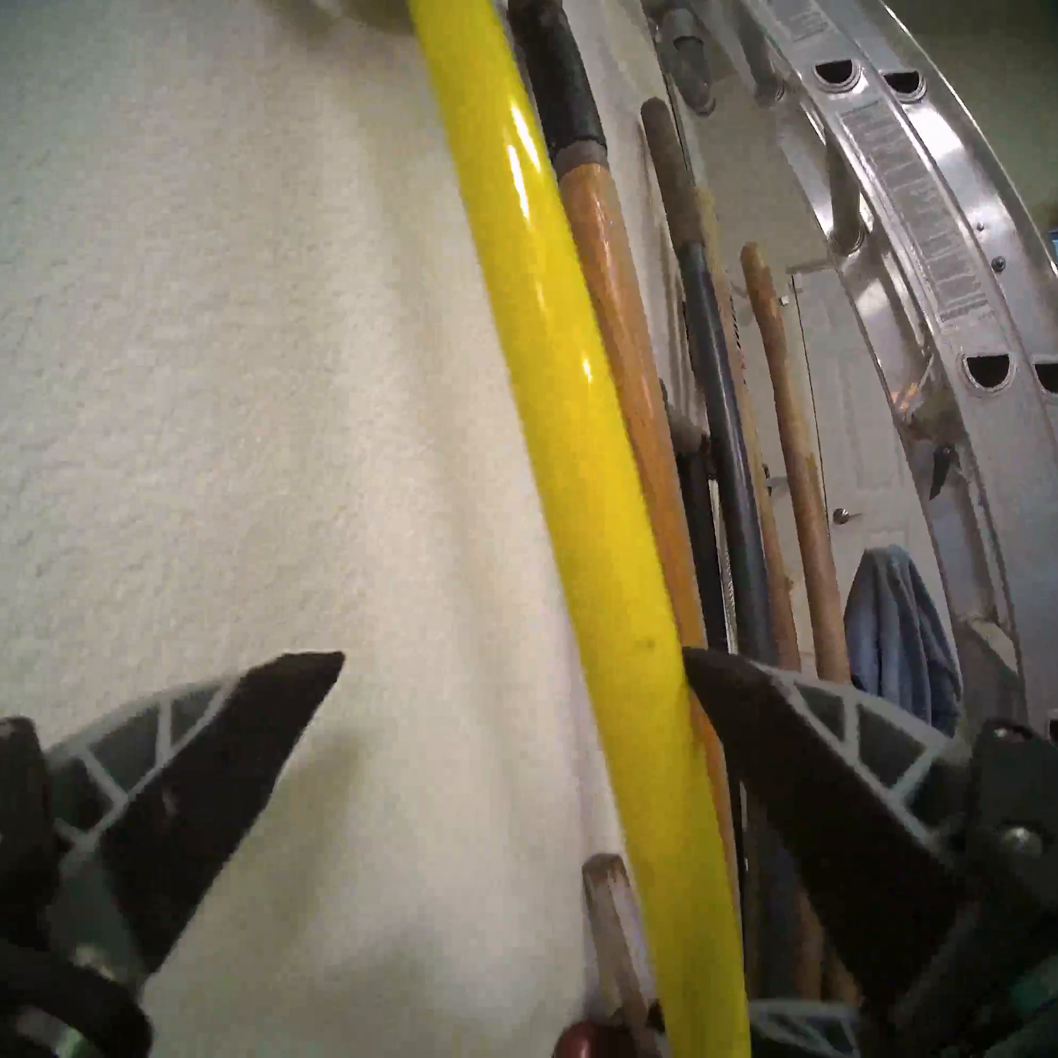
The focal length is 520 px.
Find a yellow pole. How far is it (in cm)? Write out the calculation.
Pixel: (542, 306)
Opposite edges: (550, 535), (646, 510)
Apparent size = sqrt((646 - 550)**2 + (535 - 510)**2) = 99 px
Actual size ~ 2.2 cm
Distance from the camera = focal length * actual size / apparent size = 520 * 2.2 / 99 = 11.6 cm
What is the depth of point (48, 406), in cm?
10.1
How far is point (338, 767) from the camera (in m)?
0.160
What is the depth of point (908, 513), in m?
2.245
